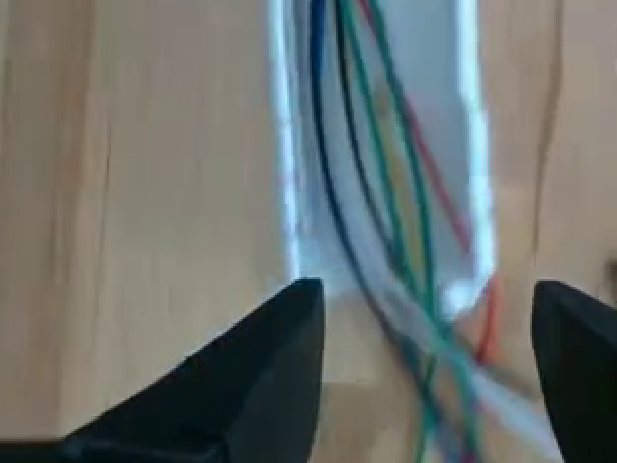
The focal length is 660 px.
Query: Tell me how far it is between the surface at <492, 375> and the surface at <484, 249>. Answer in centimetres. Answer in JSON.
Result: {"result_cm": 3.8}
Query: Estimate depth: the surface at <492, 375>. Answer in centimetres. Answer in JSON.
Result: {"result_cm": 19.6}
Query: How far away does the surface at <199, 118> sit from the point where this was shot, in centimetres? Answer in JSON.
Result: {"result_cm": 20.9}
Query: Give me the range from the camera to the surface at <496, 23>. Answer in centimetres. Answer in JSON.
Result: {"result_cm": 19.1}
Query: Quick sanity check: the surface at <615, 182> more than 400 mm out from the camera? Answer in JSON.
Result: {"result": false}
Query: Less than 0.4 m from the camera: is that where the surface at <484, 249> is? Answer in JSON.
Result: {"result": true}
